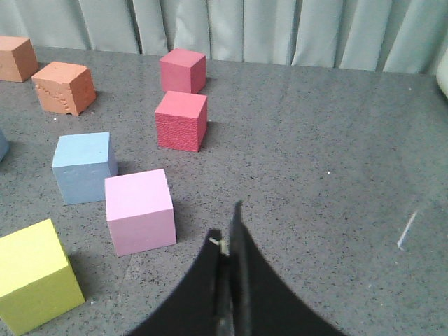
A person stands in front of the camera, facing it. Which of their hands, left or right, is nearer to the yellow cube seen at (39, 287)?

right

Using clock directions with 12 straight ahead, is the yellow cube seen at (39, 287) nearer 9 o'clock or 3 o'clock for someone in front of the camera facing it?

3 o'clock

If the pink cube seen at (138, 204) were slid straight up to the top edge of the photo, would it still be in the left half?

yes

